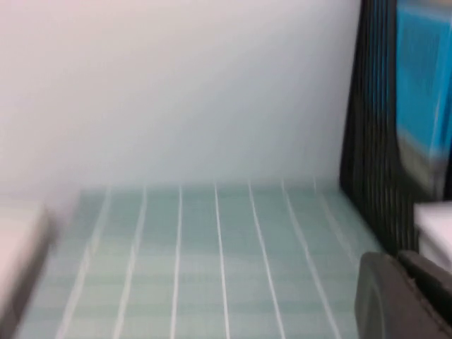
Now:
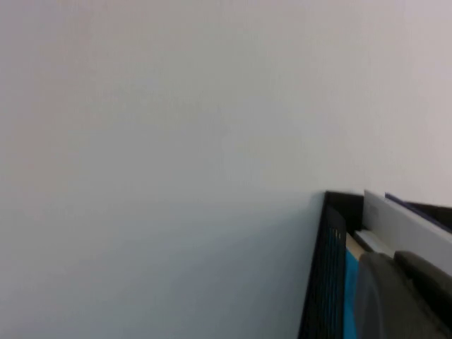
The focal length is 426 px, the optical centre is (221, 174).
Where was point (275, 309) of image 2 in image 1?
[333, 129]
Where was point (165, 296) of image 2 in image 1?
[216, 126]
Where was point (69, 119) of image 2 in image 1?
out of view
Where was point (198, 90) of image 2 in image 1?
out of view
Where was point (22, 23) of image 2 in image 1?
out of view
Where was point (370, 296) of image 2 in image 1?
on the gripper
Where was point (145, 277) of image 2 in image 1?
[193, 106]
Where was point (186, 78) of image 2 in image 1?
out of view
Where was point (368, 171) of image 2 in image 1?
out of view
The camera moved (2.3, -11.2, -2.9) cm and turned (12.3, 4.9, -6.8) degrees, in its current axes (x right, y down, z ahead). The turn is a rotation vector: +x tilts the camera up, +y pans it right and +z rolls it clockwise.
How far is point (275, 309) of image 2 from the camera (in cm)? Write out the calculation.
Match in image 1: (333, 129)
Lens distortion: small
Corrected for the turn = (333, 129) rotated by (-12.3, -4.9, 6.8) degrees = (294, 232)
Shift in y = 232 - 309 = -77 px
Pixels from centre = 232 - 174 = 58 px
Depth = (focal length × move down - pixels from centre × move ahead) / shift = (426 × (-11.2) - 58 × (-2.9)) / (-77) = (-4771.2 - (-168.2)) / (-77) = -4603 / (-77) = 59.8 cm
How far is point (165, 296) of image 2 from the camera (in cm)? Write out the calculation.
Match in image 1: (216, 126)
Lens distortion: small
Corrected for the turn = (216, 126) rotated by (-12.3, -4.9, 6.8) degrees = (180, 215)
Shift in y = 215 - 296 = -81 px
Pixels from centre = 215 - 174 = 41 px
Depth = (focal length × move down - pixels from centre × move ahead) / shift = (426 × (-11.2) - 41 × (-2.9)) / (-81) = (-4771.2 - (-118.9)) / (-81) = -4652.3 / (-81) = 57.4 cm
